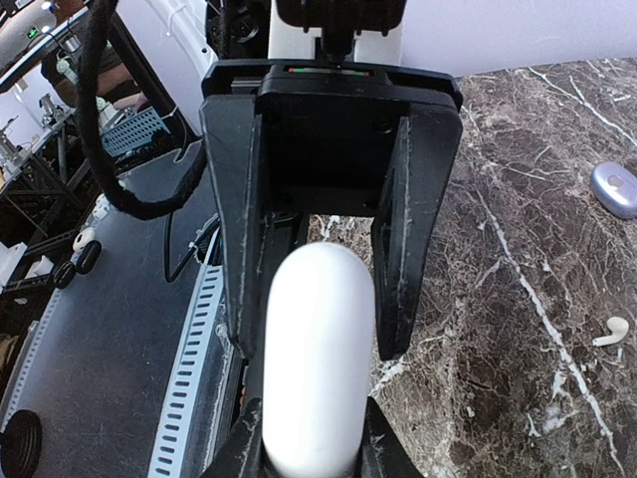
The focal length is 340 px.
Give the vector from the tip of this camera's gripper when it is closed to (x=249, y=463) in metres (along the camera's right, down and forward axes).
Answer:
(-0.014, -0.003, -0.030)

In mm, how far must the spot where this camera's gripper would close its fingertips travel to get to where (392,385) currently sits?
154

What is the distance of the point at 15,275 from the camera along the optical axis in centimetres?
60.7

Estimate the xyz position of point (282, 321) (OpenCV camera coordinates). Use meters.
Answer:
(-0.006, 0.017, 0.070)

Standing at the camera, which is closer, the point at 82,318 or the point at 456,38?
the point at 82,318

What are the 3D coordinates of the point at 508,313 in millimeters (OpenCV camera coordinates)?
(150, 55, 224)

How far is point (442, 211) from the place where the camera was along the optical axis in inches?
12.20

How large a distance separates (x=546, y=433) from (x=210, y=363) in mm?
278

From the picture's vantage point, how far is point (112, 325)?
1.240 ft

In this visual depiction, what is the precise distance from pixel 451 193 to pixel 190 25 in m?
0.310

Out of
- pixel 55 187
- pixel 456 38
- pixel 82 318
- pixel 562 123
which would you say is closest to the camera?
pixel 562 123

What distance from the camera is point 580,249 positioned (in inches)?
8.87

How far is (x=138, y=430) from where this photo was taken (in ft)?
0.873

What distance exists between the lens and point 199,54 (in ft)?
0.972

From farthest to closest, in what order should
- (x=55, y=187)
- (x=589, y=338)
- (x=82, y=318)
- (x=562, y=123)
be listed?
(x=55, y=187) → (x=82, y=318) → (x=562, y=123) → (x=589, y=338)

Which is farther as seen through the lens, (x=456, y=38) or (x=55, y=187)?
(x=55, y=187)

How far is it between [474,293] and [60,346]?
53.1 centimetres

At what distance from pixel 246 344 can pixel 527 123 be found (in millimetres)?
415

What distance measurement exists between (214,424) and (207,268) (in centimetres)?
18.1

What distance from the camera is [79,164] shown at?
299.3cm

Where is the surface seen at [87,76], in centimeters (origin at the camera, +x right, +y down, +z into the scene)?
(-5.8, -4.3, 7.0)

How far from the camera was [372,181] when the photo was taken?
0.136 meters

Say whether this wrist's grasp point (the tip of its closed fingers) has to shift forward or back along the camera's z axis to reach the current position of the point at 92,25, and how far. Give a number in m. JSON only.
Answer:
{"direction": "back", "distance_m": 0.032}

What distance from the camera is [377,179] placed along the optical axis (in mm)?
134

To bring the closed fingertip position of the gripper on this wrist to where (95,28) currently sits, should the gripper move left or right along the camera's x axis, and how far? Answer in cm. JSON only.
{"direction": "left", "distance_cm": 5.4}

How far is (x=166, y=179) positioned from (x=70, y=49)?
0.427 m
